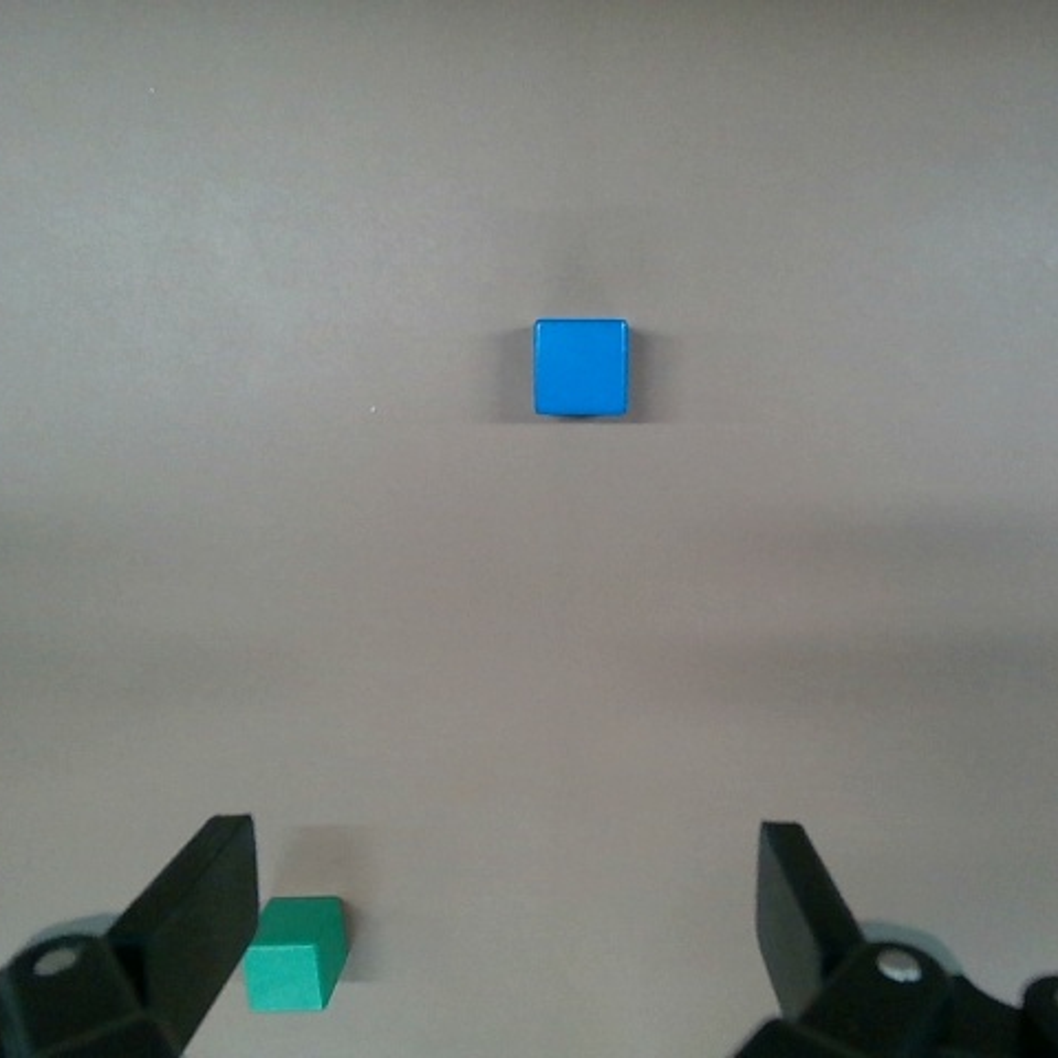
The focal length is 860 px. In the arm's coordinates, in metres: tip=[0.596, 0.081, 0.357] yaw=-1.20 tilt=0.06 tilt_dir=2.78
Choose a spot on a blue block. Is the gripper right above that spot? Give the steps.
Blue block: at (578, 353)
Spot straight below the gripper: (573, 533)
Error right in the picture ≈ 0.005 m
Error up in the picture ≈ 0.106 m
Picture right, in the arm's axes = (cos(yaw), sin(yaw)) = (cos(-1.20), sin(-1.20)) = (0.362, -0.932)
Picture up, in the arm's axes = (-sin(yaw), cos(yaw)) = (0.932, 0.362)
Move = error right × picture right + error up × picture up = 0.005 × (0.362, -0.932) + 0.106 × (0.932, 0.362) = (0.101, 0.034) m
Goal = tip + move = (0.596, 0.081) + (0.101, 0.034) = (0.697, 0.115) m
Distance to move = √(0.101² + 0.034²) = 0.107 m
Lined up (within 0.02 m)? 0.107 ≥ 0.02, so no
